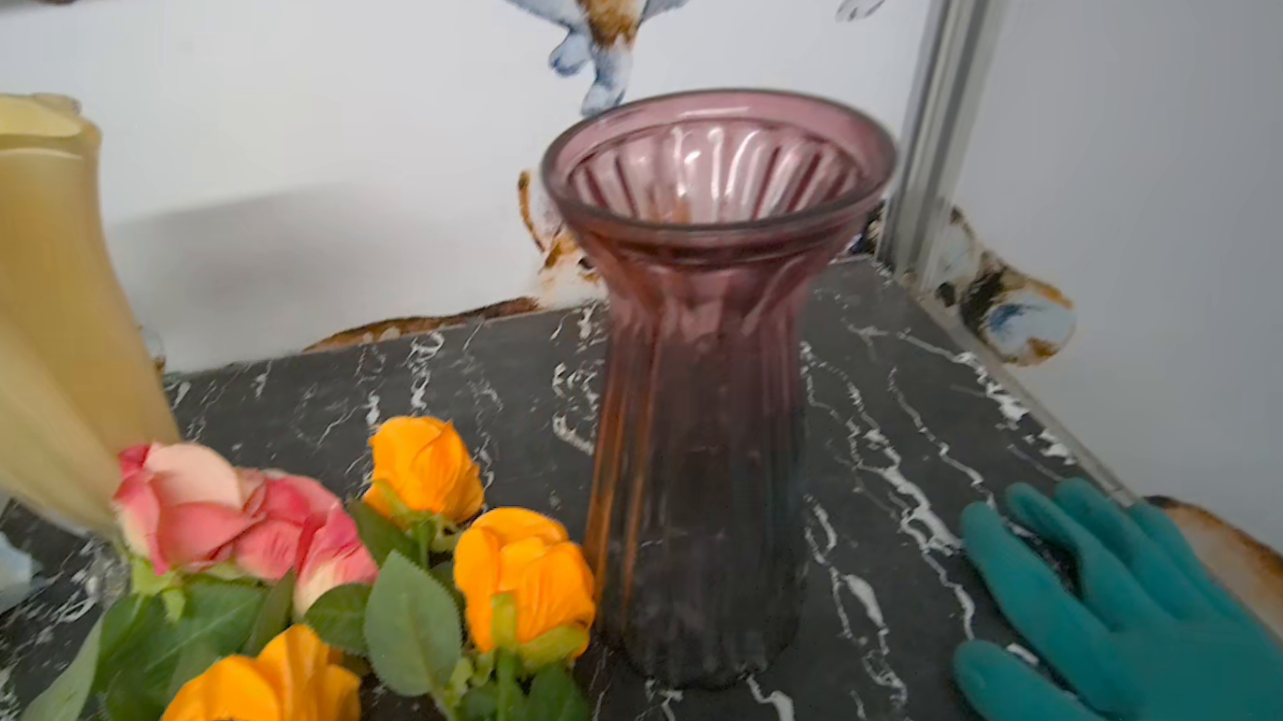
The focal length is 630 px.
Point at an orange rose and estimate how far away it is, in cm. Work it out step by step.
Location: (522, 560)
Endpoints: (455, 577), (593, 584)
Apparent size = √((593 − 455)² + (584 − 577)²) = 138 px
Physical size ≈ 6.4 cm
Distance from the camera = focal length × physical size / apparent size = 630 × 6.4 / 138 = 29.2 cm
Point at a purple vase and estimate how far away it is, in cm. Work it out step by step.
Location: (709, 190)
Endpoints: (617, 643), (733, 92)
Apparent size = √((733 − 617)² + (643 − 92)²) = 563 px
Physical size ≈ 20.9 cm
Distance from the camera = focal length × physical size / apparent size = 630 × 20.9 / 563 = 23.4 cm
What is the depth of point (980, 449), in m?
0.362
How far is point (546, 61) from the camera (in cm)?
45.0
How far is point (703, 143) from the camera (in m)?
0.214
